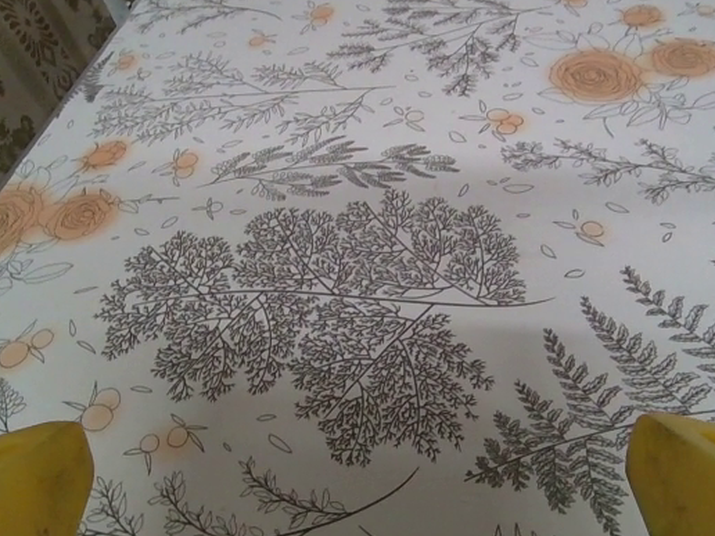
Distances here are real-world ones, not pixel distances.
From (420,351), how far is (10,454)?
122mm

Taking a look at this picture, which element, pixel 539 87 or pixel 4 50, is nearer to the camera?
pixel 539 87

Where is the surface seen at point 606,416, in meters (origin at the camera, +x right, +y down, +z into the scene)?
(0.072, 0.043, 0.158)

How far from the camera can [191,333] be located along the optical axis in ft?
0.631

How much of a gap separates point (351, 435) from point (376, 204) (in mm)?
93

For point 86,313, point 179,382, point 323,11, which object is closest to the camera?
point 179,382

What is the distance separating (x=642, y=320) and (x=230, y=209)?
159mm

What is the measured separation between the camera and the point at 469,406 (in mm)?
165

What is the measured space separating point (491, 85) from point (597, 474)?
6.92 inches

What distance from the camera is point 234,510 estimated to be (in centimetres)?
15.5

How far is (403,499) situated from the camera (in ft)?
0.498

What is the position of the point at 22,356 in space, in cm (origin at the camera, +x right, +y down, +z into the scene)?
(-12.3, 3.3, 19.5)

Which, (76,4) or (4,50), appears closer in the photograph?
(4,50)

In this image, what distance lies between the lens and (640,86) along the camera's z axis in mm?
239

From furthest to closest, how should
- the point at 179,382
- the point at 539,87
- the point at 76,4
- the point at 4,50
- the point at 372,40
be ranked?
the point at 76,4
the point at 4,50
the point at 372,40
the point at 539,87
the point at 179,382

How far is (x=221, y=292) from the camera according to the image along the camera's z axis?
0.201 meters

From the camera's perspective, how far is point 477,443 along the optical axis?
0.158 meters

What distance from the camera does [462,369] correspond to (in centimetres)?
17.2

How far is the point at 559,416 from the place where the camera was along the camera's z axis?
0.160 m

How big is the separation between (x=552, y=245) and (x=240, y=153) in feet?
0.465

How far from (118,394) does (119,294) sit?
43 mm

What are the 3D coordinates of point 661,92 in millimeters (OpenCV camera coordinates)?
(134, -77, 235)

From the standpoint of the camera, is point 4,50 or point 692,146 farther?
point 4,50
